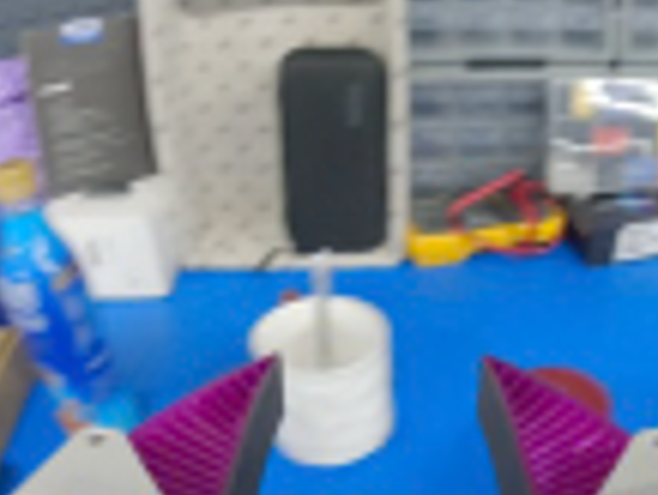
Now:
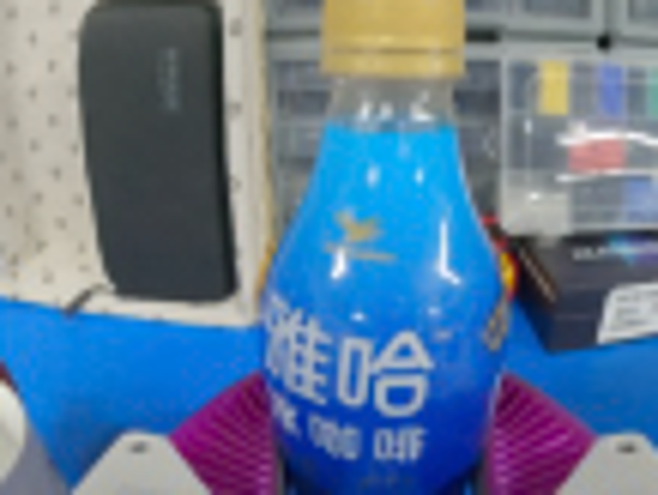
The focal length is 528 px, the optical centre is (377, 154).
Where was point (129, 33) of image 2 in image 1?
[324, 74]
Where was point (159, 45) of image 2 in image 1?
[346, 83]
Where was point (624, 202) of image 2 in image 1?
[628, 172]
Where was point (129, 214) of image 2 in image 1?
[315, 195]
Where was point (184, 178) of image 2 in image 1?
[358, 168]
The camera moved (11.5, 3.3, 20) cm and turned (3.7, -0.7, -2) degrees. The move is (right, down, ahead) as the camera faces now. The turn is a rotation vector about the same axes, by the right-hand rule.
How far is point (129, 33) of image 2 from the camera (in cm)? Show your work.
Match in image 1: (324, 74)
Lens distortion: too large to triangulate
Estimated depth ≈ 30.7 cm
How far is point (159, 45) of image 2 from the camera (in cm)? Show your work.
Match in image 1: (346, 83)
Lens distortion: too large to triangulate
Estimated depth ≈ 31.0 cm
